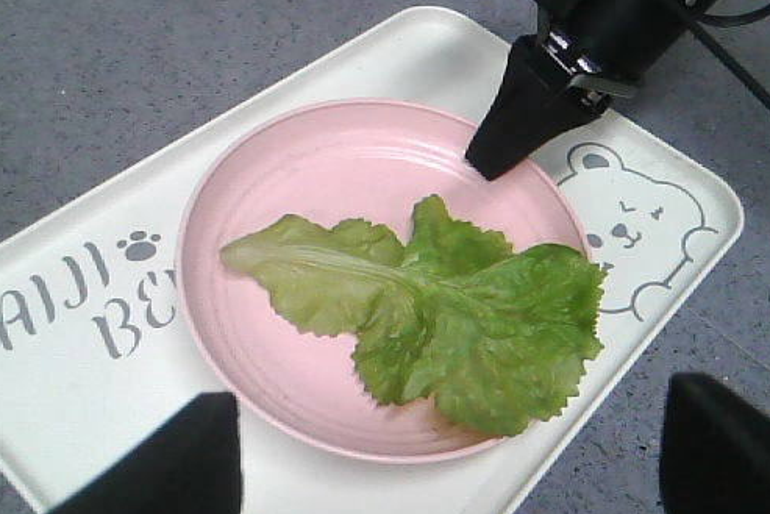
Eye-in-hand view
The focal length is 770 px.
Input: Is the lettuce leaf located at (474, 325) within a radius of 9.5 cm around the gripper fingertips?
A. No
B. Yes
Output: A
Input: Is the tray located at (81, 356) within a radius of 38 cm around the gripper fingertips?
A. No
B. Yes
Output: B
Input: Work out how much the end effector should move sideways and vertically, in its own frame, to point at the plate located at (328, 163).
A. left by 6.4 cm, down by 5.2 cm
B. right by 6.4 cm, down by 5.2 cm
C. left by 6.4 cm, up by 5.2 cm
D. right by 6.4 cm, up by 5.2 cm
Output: A
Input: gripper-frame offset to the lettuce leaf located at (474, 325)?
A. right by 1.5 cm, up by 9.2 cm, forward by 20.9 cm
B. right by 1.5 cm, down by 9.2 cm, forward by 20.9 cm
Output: B
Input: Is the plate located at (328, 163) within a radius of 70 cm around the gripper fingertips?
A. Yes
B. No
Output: A
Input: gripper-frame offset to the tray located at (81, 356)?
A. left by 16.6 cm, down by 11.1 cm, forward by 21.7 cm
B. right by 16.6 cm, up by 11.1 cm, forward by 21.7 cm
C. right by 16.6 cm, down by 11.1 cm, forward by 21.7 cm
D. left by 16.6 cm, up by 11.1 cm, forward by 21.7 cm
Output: A
